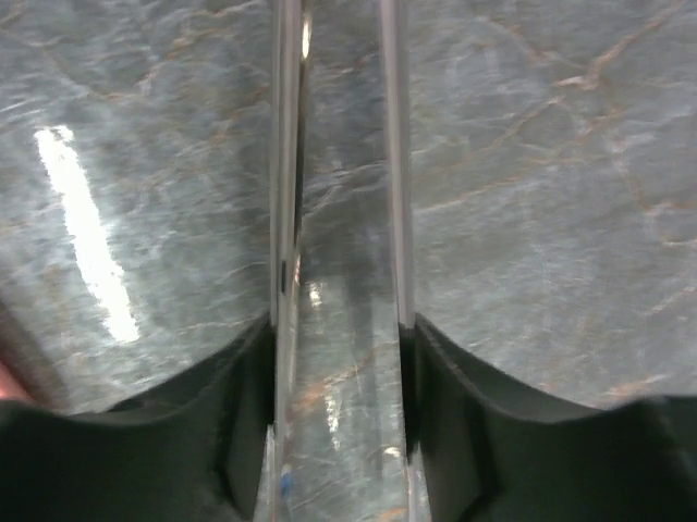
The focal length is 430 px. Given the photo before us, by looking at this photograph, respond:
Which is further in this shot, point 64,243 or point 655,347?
point 655,347

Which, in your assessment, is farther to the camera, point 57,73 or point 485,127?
point 485,127

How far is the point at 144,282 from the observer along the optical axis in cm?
13.5

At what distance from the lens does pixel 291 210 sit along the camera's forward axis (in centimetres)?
13.5

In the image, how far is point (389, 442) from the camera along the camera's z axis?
0.196 meters

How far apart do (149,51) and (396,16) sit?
6.6cm

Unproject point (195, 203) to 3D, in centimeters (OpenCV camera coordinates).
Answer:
(-4.5, -1.8, 12.8)

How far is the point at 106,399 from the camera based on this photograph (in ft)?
0.497

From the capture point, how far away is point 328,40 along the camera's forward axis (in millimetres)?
116

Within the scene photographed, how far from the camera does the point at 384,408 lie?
18.5cm

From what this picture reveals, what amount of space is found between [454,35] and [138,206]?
0.104 metres

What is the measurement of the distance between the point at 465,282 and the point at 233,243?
8.7cm

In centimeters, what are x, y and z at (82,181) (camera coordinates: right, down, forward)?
(-7.4, -2.3, 11.8)

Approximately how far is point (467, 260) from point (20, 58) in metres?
0.145

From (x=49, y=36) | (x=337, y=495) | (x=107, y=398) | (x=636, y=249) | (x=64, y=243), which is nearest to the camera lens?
(x=49, y=36)

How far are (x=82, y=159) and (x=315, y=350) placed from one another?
9.9 cm

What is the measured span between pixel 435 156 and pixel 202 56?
0.074 meters

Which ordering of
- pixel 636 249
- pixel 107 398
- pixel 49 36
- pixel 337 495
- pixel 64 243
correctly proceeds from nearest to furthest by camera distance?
pixel 49 36 → pixel 64 243 → pixel 107 398 → pixel 636 249 → pixel 337 495

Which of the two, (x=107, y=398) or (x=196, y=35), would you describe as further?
(x=107, y=398)

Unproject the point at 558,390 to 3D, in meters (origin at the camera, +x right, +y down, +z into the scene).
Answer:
(0.103, 0.063, 0.206)

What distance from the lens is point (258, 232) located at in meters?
0.136

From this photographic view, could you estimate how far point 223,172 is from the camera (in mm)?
125

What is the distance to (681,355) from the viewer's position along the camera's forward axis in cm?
21.5
